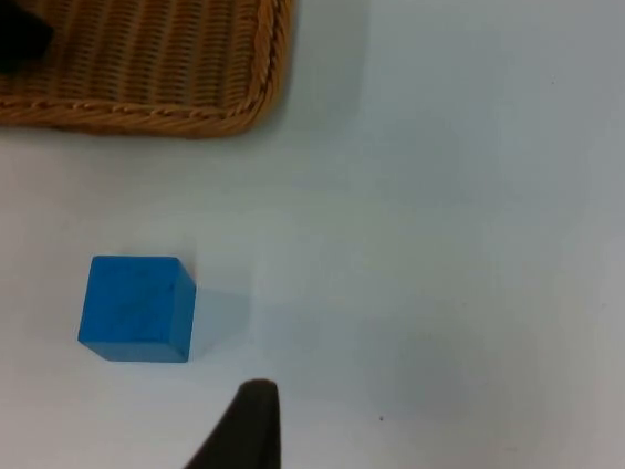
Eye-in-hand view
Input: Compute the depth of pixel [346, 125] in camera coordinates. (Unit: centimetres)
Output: Pixel [346, 125] sits about 46.1 centimetres away.
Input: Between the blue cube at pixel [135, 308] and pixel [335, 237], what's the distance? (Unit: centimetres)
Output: It comes to 13.3 centimetres.
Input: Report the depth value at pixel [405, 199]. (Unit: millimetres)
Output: It's 435 millimetres away.
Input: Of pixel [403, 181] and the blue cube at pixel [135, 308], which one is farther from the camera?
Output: Pixel [403, 181].
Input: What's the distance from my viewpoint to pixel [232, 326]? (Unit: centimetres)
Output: It's roughly 40.8 centimetres from the lens.
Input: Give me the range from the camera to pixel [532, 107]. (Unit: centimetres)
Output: It's 45.6 centimetres away.
